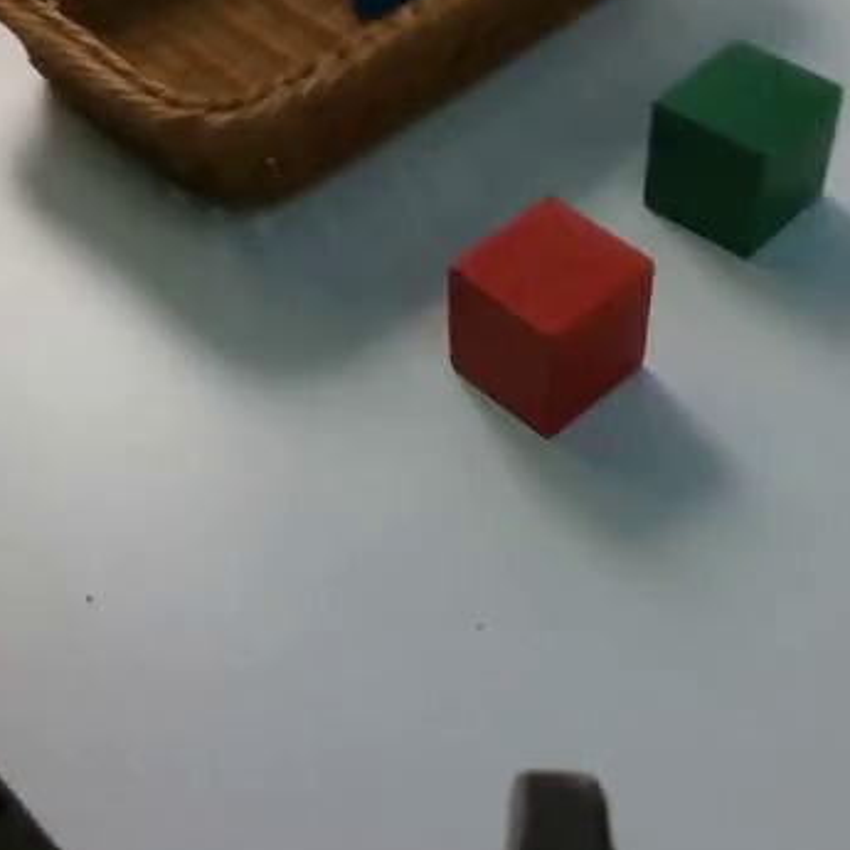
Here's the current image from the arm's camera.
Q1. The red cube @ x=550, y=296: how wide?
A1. I'd estimate 71 mm.

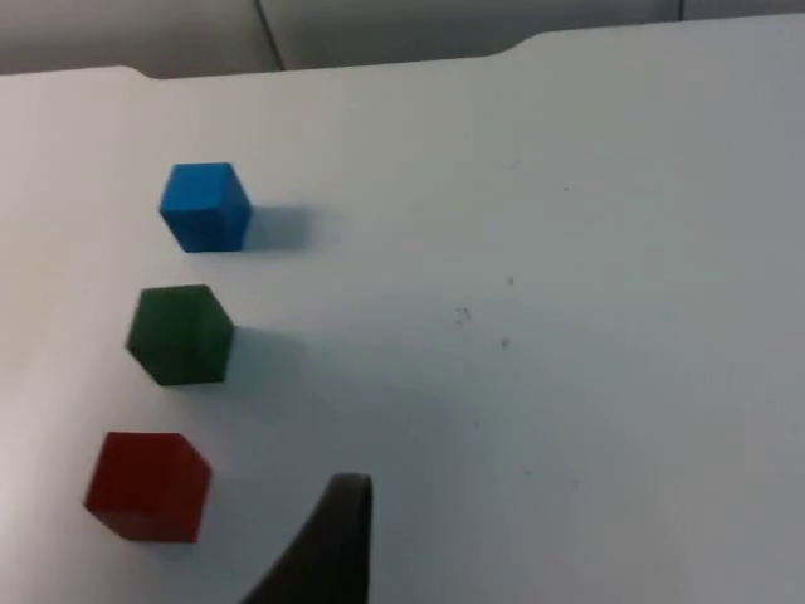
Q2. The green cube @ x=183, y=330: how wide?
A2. I'd estimate 76 mm.

